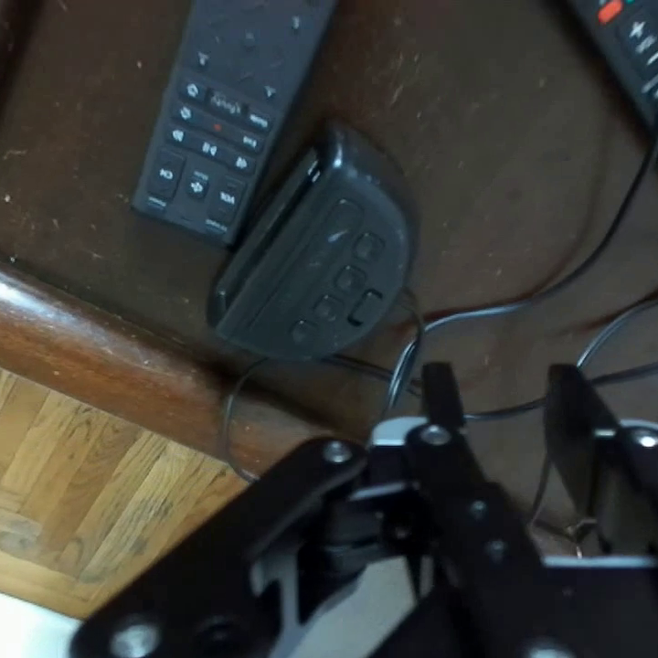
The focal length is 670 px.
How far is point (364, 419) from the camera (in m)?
0.354
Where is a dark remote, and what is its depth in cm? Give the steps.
Pixel: (251, 39)
Endpoints: (170, 78), (282, 124)
Apparent size = √((282 - 170)² + (124 - 78)²) = 121 px
Physical size ≈ 4.3 cm
Depth = focal length × physical size / apparent size = 670 × 4.3 / 121 = 23.8 cm
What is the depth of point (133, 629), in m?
0.080
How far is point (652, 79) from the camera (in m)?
0.252
